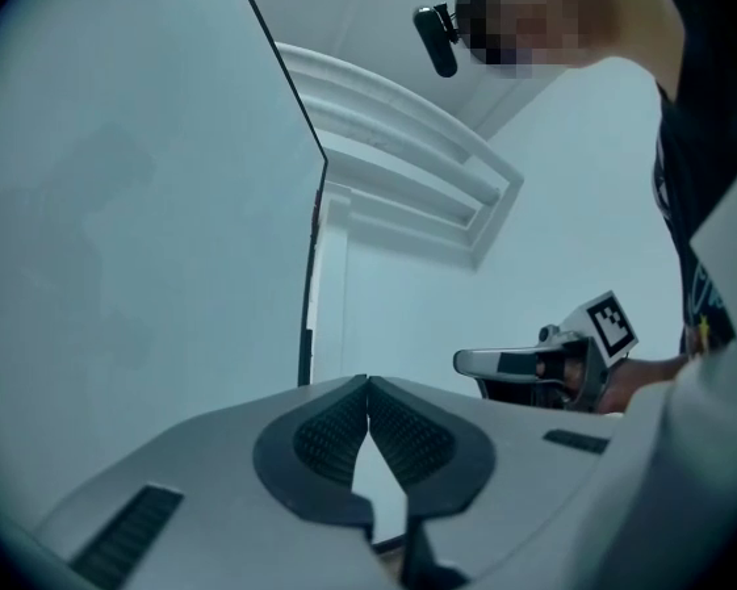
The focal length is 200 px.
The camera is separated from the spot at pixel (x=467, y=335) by one hundred nine centimetres.
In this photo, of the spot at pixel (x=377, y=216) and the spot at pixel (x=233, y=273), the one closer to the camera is the spot at pixel (x=233, y=273).
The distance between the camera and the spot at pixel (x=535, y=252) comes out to eighty-eight centimetres.
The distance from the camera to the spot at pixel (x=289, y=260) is forty-one centimetres.
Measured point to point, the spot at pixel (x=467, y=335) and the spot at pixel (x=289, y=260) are one hundred six centimetres apart.
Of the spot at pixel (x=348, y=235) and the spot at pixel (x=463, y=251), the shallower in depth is the spot at pixel (x=348, y=235).
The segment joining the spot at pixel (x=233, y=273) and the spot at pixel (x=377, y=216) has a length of ninety-one centimetres.
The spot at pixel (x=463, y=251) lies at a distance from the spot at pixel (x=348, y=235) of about eighty-two centimetres.
